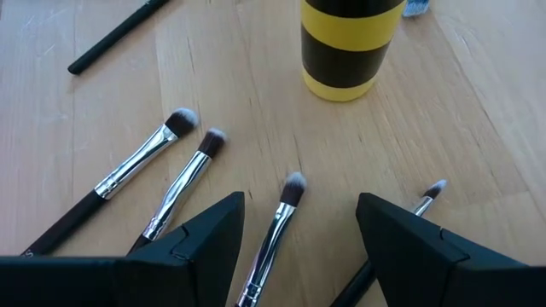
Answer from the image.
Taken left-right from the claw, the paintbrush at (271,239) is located 1 cm to the left.
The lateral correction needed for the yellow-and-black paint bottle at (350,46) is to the right.
